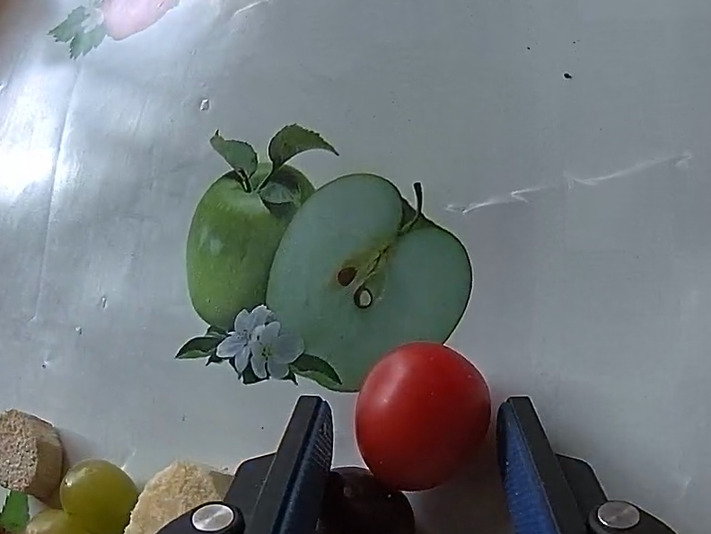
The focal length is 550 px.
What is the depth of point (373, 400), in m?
0.110
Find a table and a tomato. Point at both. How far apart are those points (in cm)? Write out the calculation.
Table: pixel (666, 83), depth ≈ 14.4 cm
Tomato: pixel (423, 414), depth ≈ 10.6 cm
Gap across the image ≈ 11.0 cm
Depth gap = 14.4 - 10.6 = 3.8 cm
Straight-line distance = √(gap across the image² + depth gap²) = √(11.0² + 3.8²) = 11.6 cm
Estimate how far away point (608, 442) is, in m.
0.116
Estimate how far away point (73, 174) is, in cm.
19.6
